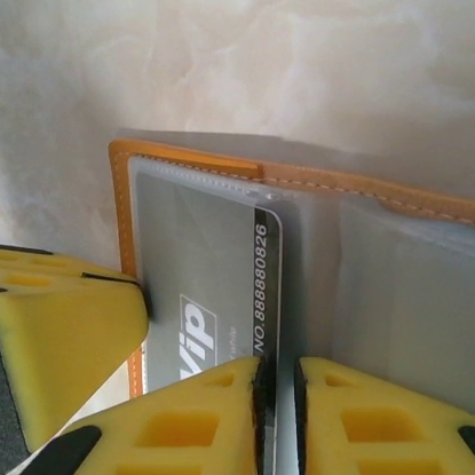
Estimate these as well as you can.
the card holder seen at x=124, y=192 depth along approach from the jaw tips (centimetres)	5.1
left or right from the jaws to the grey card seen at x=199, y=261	left
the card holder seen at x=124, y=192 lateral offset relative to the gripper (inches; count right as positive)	-1.8
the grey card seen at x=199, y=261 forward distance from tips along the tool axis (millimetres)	20
